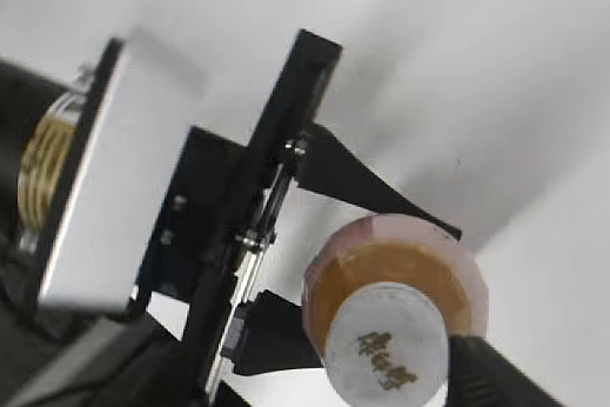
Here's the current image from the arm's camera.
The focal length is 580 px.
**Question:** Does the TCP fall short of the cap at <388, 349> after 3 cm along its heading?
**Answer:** no

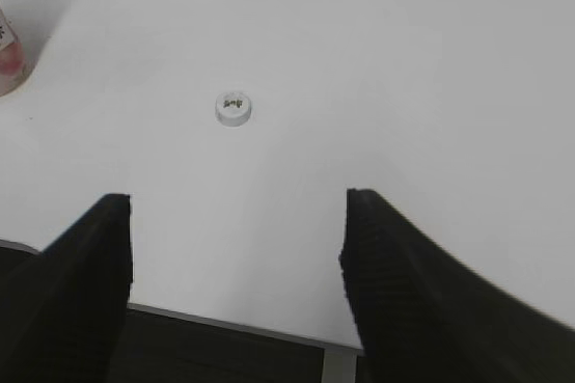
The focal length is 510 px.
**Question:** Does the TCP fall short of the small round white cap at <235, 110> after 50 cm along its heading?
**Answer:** no

